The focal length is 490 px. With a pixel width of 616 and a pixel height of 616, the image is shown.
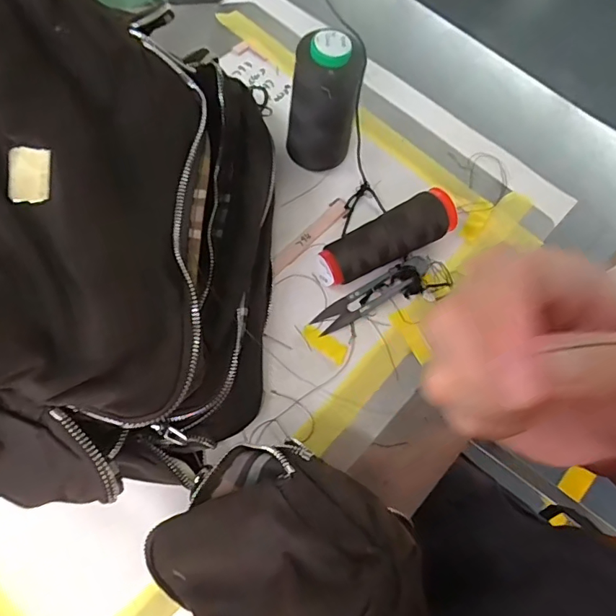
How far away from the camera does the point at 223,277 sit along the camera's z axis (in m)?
0.34

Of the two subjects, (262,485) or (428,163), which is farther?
(428,163)

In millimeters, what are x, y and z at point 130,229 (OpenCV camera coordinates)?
(-100, -44, 277)

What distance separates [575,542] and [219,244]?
0.28m

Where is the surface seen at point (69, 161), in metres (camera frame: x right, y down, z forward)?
(-0.124, -0.076, 0.255)

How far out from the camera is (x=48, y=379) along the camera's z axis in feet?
0.71

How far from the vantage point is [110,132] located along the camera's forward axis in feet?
0.91

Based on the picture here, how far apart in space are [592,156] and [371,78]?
224 millimetres

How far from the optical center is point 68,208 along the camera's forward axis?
0.815 ft

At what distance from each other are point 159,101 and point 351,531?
0.27 meters

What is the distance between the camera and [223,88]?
37.1 centimetres

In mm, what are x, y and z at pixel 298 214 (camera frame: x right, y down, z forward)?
(-8, -81, 423)

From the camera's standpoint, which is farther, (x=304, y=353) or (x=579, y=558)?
(x=304, y=353)

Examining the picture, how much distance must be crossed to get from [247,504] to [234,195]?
215mm

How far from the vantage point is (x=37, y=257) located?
23.6 centimetres

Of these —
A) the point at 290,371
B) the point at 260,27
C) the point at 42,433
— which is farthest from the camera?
the point at 260,27

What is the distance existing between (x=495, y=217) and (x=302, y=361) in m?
0.21

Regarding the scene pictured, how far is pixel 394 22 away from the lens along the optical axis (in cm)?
52.5

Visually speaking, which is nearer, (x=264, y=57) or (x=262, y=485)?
(x=262, y=485)

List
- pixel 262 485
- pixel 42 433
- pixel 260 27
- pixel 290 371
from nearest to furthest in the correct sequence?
pixel 42 433 → pixel 262 485 → pixel 290 371 → pixel 260 27

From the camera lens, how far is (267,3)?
1.686 feet

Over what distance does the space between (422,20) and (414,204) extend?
0.821ft

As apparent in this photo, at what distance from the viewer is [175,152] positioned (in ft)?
1.02
